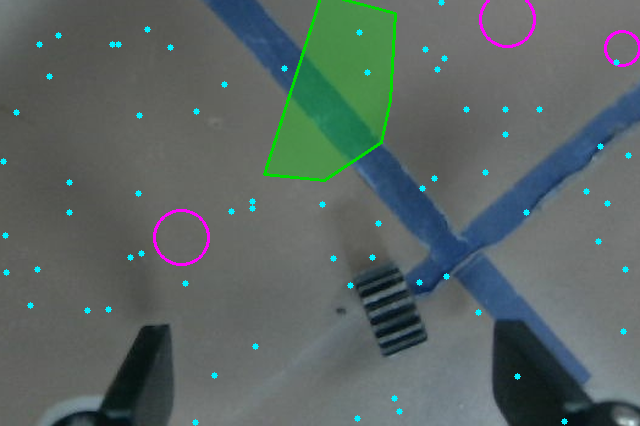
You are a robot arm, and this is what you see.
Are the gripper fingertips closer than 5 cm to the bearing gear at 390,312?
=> Yep
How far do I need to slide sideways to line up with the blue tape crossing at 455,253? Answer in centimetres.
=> Right: 3.4 cm
